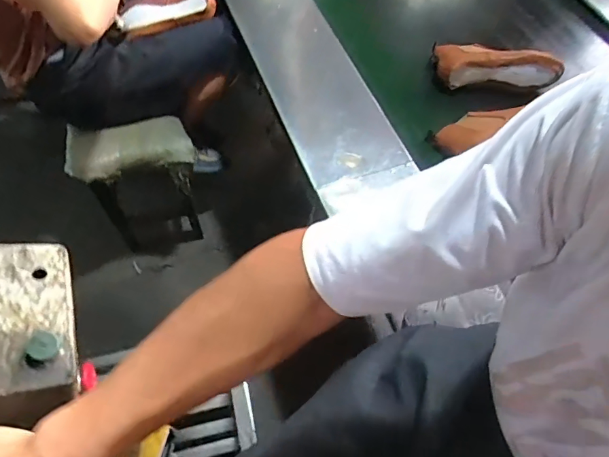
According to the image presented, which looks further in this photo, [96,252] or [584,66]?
[96,252]

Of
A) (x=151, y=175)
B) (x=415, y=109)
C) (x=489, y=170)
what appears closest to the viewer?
(x=489, y=170)

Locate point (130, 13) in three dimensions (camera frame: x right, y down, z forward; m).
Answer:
(-0.425, -0.524, 1.096)

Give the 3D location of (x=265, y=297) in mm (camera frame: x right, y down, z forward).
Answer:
(-29, 50, 328)

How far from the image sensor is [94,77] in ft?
3.593

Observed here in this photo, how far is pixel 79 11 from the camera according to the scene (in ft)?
2.540

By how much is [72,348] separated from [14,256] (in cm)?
17.4

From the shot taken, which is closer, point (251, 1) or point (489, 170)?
point (489, 170)

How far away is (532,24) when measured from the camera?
4.637 ft

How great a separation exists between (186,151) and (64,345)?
0.674 metres

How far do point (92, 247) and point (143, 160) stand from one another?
1.310 metres

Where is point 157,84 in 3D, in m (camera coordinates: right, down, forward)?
(-0.390, -0.381, 1.191)

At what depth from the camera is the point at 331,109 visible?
998 mm

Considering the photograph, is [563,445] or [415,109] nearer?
[563,445]

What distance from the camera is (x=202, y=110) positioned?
1.297 meters

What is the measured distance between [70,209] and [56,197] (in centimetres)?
8.4

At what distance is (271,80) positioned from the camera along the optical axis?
101.6 centimetres

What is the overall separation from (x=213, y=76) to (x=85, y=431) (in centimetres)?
103.2

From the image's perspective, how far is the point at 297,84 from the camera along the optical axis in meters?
1.020

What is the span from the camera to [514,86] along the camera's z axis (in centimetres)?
109.7

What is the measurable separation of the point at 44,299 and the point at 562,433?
0.680 m

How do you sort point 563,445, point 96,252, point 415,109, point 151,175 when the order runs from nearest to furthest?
point 563,445, point 415,109, point 151,175, point 96,252

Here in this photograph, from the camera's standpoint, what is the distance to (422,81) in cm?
110.1
